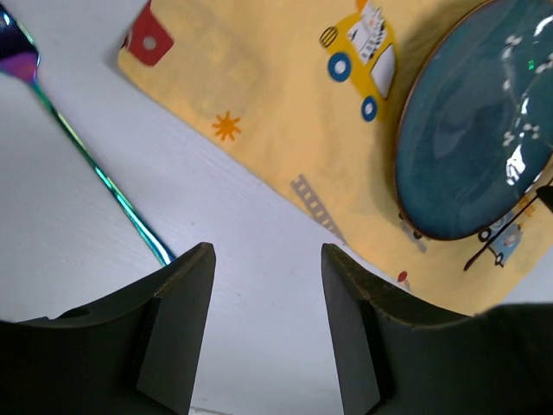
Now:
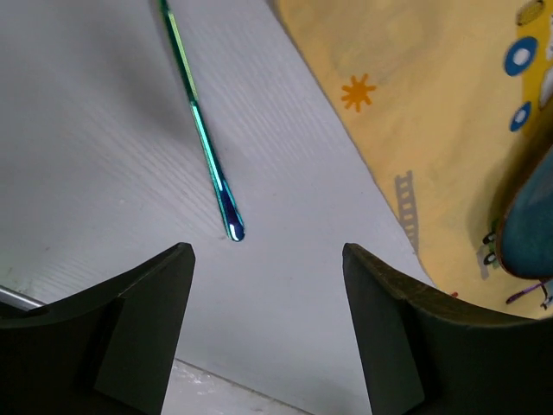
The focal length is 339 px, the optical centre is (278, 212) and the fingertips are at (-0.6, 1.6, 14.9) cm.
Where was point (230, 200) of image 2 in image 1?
[156, 237]
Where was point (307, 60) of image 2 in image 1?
[175, 113]
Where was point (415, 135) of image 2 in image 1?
[289, 145]
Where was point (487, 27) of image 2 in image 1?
[303, 54]
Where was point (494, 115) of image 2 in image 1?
[345, 113]
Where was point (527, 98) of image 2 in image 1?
[366, 94]
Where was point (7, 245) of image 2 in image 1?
out of view
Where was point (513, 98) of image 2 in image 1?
[353, 97]
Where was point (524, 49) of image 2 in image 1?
[341, 61]
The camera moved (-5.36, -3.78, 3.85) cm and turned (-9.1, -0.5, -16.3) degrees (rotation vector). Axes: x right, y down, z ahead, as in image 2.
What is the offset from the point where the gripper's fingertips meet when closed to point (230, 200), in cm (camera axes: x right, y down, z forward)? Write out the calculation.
Same point in image 1: (156, 237)
Lens distortion: small
Corrected for the turn = (156, 237) rotated by (9.1, 0.5, 16.3) degrees = (164, 149)
Disparity in x = 164 - 230 = -66 px
Pixels from centre = 164 - 278 = -114 px
Depth = (focal length * move right - pixels from centre * move ahead) / disparity = (339 * (-5.36) - (-114) * 3.85) / (-66) = (-1817.04 - (-438.9)) / (-66) = -1378.14 / (-66) = 20.9 cm
Right of the camera = (x - centre x) * depth / focal length = (230 - 278) * 20.9 / 339 = -3.0 cm
Down from the camera = (y - centre y) * depth / focal length = (200 - 212) * 20.9 / 339 = -0.7 cm
Offset = (right, down, depth) - fingertips = (-3.0, -0.7, 20.9) - (-0.6, 1.6, 14.9) = (-2.4, -2.3, 6.0) cm
If I closed now, would that point be between the fingertips? no
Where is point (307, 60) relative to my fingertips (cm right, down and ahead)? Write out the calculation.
Same point in image 1: (175, 113)
Lens distortion: small
Corrected for the turn = (175, 113) rotated by (9.1, 0.5, 16.3) degrees = (213, 25)
Disparity in x = 213 - 307 = -94 px
Pixels from centre = 213 - 278 = -65 px
Depth = (focal length * move right - pixels from centre * move ahead) / disparity = (339 * (-5.36) - (-65) * 3.85) / (-94) = (-1817.04 - (-250.25)) / (-94) = -1566.79 / (-94) = 16.7 cm
Right of the camera = (x - centre x) * depth / focal length = (307 - 278) * 16.7 / 339 = 1.4 cm
Down from the camera = (y - centre y) * depth / focal length = (60 - 212) * 16.7 / 339 = -7.5 cm
Offset = (right, down, depth) - fingertips = (1.4, -7.5, 16.7) - (-0.6, 1.6, 14.9) = (2.0, -9.1, 1.8) cm
If I closed now, would that point be between the fingertips? no
